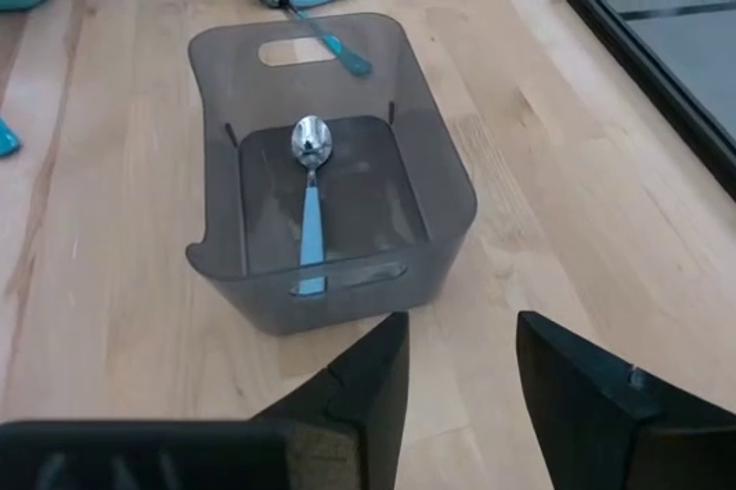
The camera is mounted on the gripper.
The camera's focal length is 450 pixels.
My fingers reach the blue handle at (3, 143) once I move 31.3 cm left, 1.6 cm up and 23.2 cm forward.
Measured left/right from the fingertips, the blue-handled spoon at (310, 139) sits 9.1 cm left.
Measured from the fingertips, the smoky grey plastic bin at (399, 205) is 21.7 cm away.
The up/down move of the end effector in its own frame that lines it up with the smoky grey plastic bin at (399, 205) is 2.6 cm down.
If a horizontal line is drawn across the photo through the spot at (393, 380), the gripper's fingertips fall above it.
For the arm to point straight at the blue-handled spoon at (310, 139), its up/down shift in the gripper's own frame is 1.7 cm up.
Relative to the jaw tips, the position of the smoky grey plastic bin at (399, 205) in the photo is higher.
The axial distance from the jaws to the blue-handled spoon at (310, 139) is 24.2 cm.
